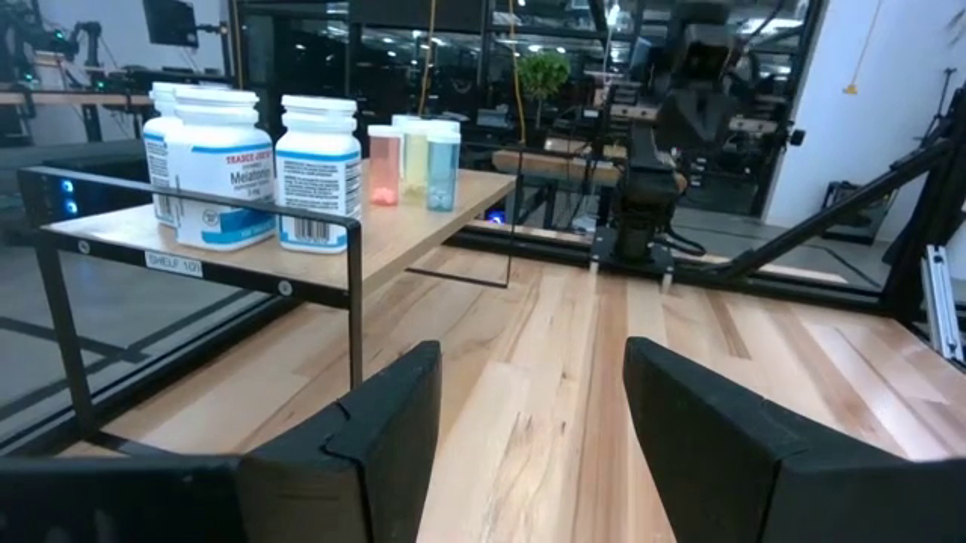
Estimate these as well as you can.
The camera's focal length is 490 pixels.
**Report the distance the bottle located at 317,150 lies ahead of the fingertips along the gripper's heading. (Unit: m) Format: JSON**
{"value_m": 0.166}

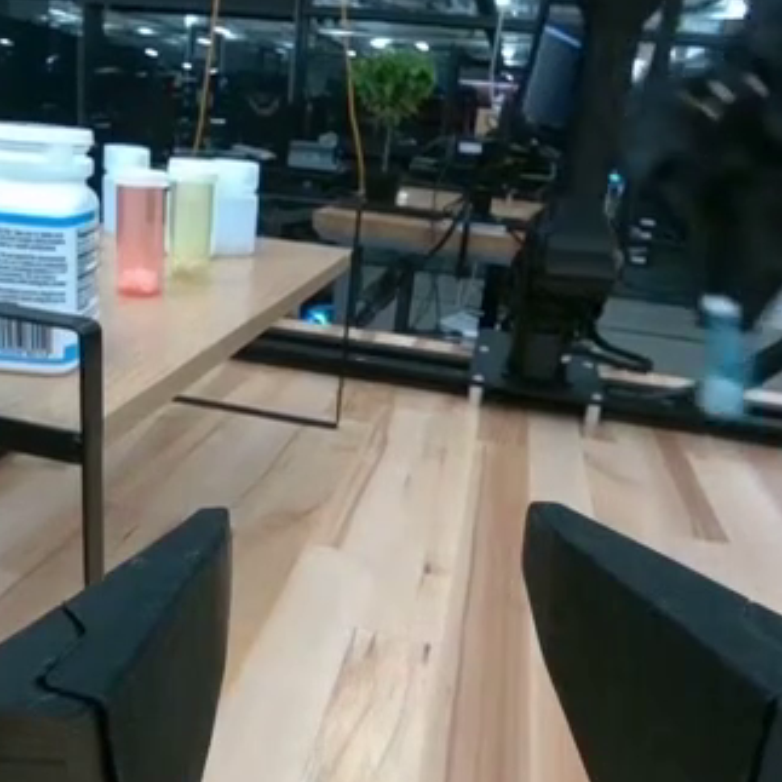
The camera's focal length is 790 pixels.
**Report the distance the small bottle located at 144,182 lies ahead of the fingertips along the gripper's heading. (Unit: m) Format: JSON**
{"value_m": 0.301}

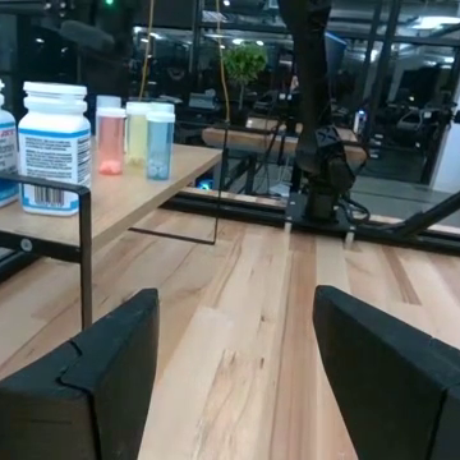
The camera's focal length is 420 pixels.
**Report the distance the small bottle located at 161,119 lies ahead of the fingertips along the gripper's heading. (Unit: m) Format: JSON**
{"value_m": 0.341}

